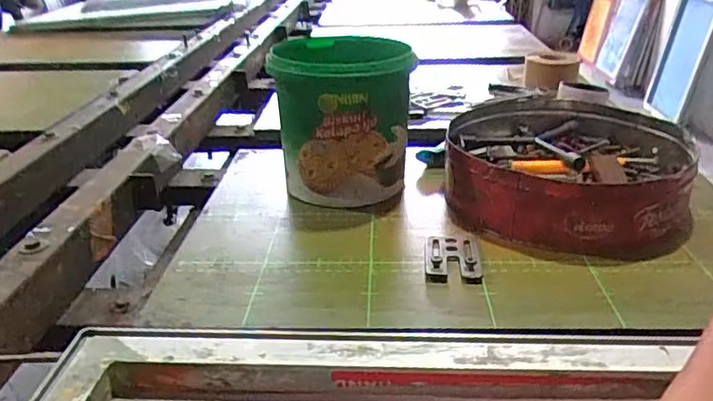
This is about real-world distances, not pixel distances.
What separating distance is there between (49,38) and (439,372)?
1634mm

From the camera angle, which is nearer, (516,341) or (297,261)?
(516,341)

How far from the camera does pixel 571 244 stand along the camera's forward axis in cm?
55.9

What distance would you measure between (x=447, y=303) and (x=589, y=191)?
167 millimetres

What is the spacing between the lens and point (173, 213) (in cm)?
81.6

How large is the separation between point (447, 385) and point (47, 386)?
25.8cm

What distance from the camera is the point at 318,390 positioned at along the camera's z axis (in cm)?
39.4

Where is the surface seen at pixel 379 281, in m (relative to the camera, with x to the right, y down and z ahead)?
(0.021, 0.072, 0.521)

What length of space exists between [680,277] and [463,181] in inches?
8.78

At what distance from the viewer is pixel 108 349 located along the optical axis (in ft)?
1.322

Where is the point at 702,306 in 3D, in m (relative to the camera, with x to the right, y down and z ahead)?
(0.283, 0.086, 0.472)

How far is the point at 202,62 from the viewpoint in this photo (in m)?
1.367

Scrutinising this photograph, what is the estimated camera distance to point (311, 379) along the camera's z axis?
0.392 metres

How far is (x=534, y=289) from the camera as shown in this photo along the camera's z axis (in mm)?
513

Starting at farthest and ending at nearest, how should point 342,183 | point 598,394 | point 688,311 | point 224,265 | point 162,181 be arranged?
1. point 162,181
2. point 342,183
3. point 224,265
4. point 688,311
5. point 598,394

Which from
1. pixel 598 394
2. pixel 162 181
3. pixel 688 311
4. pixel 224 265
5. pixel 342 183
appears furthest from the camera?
pixel 162 181

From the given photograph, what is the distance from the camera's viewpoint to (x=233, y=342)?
40.9 cm

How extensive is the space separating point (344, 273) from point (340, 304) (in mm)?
44

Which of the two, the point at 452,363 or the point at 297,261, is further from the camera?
the point at 297,261

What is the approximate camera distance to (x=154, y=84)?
3.514ft

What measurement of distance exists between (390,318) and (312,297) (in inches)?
2.85

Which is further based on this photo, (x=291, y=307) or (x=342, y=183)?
(x=342, y=183)

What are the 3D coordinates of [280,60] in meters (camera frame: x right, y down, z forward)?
(-0.081, -0.150, 0.622)
